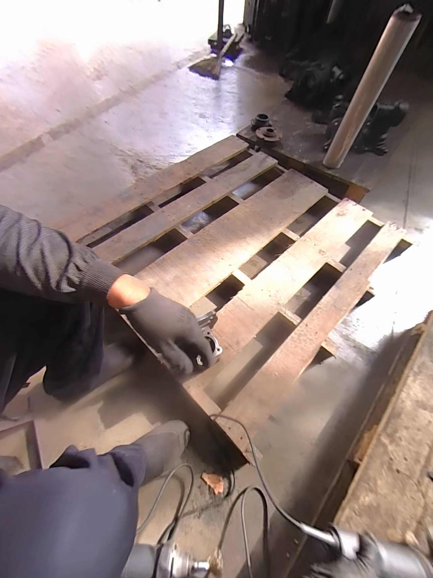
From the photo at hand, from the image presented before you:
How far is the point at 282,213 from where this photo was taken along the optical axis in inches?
40.03

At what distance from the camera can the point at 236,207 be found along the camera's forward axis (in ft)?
3.397

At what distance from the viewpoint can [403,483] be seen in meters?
0.512

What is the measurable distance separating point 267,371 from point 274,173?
1.072 meters

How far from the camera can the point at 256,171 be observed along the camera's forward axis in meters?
1.229

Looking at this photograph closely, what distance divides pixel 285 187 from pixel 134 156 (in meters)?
1.093

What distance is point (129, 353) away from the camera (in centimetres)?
75.5

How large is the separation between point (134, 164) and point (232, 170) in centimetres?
72.1

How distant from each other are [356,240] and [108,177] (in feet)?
4.630

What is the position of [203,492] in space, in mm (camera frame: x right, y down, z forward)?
(-36, 541, 596)

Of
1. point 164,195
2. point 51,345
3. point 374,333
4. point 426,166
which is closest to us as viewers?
point 51,345

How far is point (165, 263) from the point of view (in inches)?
33.58

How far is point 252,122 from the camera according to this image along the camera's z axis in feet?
4.783

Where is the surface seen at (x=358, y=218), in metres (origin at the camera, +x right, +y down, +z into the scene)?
(0.623, -0.311, 0.985)

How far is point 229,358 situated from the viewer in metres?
0.684

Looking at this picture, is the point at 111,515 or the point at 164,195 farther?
the point at 164,195

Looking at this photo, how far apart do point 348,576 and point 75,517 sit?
0.399 meters

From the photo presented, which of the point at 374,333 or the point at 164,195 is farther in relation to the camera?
the point at 164,195

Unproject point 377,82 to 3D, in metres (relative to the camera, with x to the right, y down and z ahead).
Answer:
(0.596, -0.761, 0.827)

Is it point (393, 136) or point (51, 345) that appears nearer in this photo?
point (51, 345)

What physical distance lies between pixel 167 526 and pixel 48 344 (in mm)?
528

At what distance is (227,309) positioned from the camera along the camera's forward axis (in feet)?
2.523

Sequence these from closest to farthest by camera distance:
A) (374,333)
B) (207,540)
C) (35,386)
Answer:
1. (207,540)
2. (35,386)
3. (374,333)
